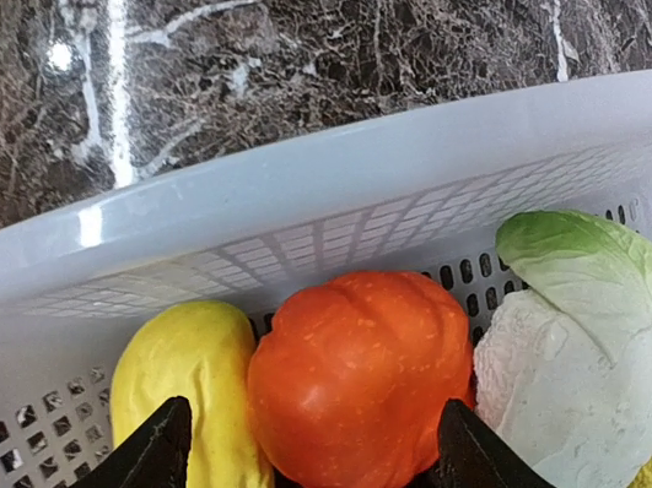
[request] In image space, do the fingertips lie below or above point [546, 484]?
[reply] Above.
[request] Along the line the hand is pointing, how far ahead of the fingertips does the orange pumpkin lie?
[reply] 17 mm.
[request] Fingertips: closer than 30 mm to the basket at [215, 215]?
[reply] No.
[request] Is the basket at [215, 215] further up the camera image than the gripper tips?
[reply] Yes.
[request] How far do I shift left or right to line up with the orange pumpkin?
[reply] Right 13 mm.
